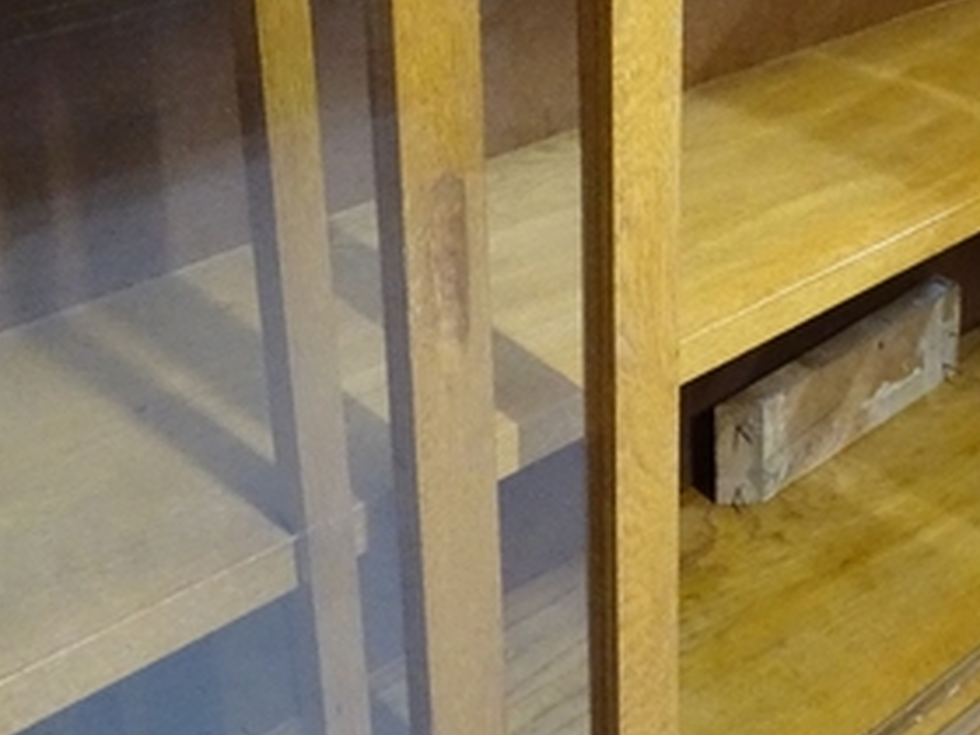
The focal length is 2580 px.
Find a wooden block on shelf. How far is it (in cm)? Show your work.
Position in the image: (834, 393)
Endpoints: (715, 481), (960, 302)
Size in the image = sqrt((960 - 715)**2 + (481 - 302)**2) = 303 px
True size ~ 17.0 cm
Depth = focal length * true size / size in the image = 2580 * 17.0 / 303 = 144.8 cm
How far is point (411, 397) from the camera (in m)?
1.008
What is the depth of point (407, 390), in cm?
100.8
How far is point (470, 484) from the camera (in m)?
1.022
